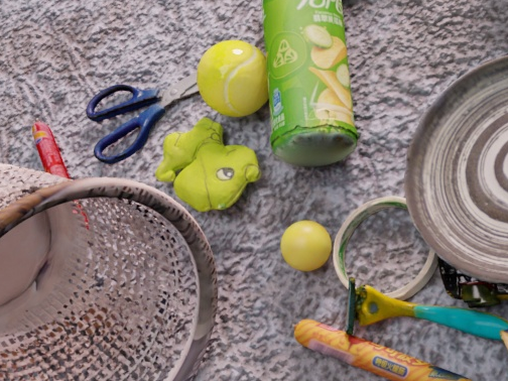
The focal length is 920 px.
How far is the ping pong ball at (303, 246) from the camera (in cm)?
73.1
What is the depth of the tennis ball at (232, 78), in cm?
79.9
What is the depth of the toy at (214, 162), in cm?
79.9
